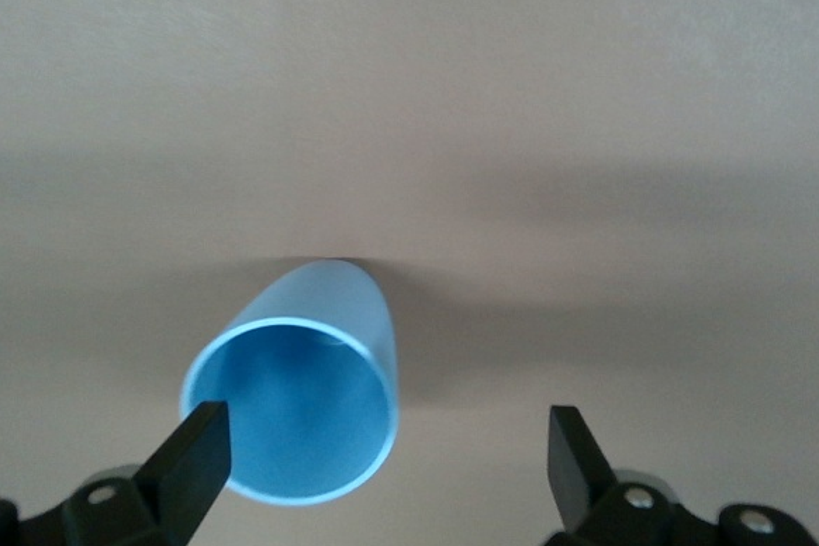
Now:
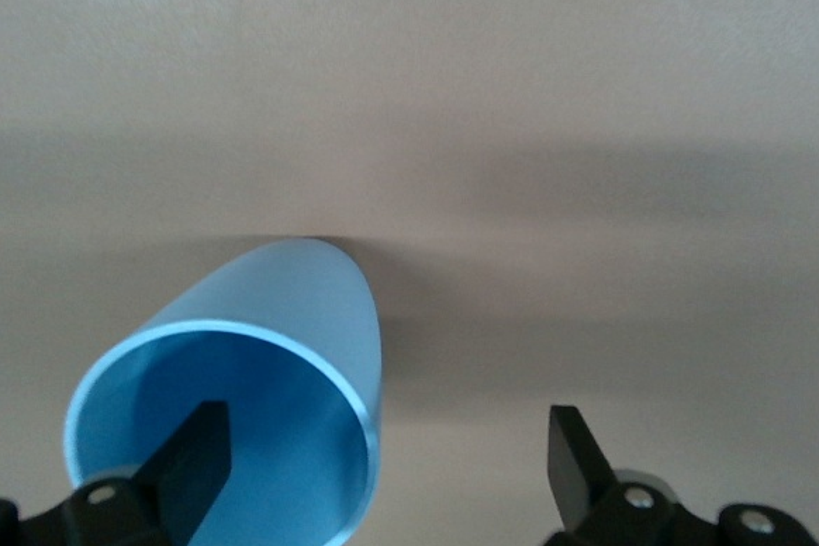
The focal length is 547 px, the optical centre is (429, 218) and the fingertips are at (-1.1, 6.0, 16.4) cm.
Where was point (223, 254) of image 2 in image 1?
[262, 270]
